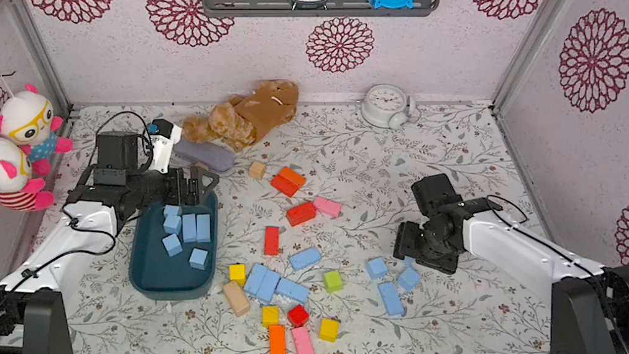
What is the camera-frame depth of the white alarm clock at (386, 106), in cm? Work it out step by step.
True span ≈ 14.0 cm
Edge pixels: (368, 88), (405, 125)
Span in pixels = √((405 − 368)² + (125 − 88)²) = 52 px
Focal length ≈ 460 px
Distance = focal length × true span / span in pixels = 460 × 14.0 / 52 = 123.8 cm
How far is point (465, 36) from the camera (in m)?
1.130
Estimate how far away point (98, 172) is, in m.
0.690
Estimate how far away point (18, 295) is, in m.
0.458
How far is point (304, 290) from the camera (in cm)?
90.9
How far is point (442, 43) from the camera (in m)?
1.144
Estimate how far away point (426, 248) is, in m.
0.784
